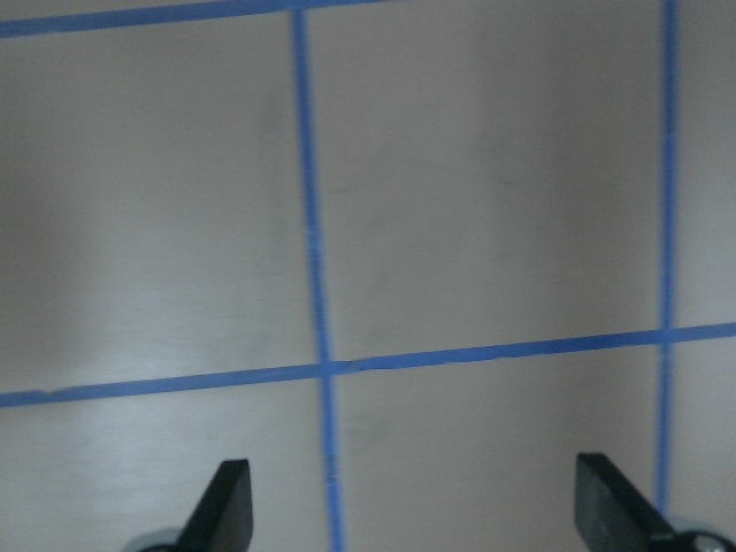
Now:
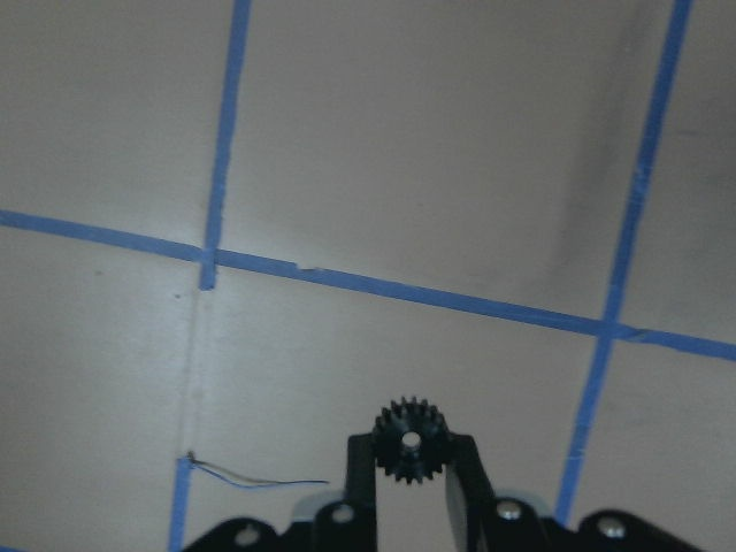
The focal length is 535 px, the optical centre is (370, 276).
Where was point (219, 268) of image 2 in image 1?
out of view
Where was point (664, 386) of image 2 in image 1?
[388, 404]
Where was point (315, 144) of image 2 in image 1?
[22, 278]
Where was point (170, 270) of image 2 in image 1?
out of view
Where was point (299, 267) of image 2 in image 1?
[47, 391]
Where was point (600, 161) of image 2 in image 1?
[272, 232]
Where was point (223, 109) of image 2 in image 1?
out of view
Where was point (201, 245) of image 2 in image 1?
out of view
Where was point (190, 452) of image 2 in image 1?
out of view
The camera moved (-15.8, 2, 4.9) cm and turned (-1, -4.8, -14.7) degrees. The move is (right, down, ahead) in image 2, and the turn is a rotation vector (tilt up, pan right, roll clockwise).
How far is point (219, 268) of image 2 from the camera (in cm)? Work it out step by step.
Same point in image 1: out of view, so can't triangulate
Depth by eye ≈ 33.5 cm
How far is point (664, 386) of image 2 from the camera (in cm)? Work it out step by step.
Same point in image 1: (388, 404)
Lens distortion: small
Corrected for the turn = (388, 404) rotated by (1, 4.8, 14.7) degrees = (400, 401)
Disparity in x = 400 − 664 = -264 px
Pixels from centre = 400 − 370 = 30 px
Depth = (focal length × move right − pixels from centre × move ahead) ÷ disparity = (535 × (-15.8) − 30 × 4.9) ÷ (-264) = (-8453 − 147) ÷ (-264) = -8600 ÷ (-264) = 32.6 cm
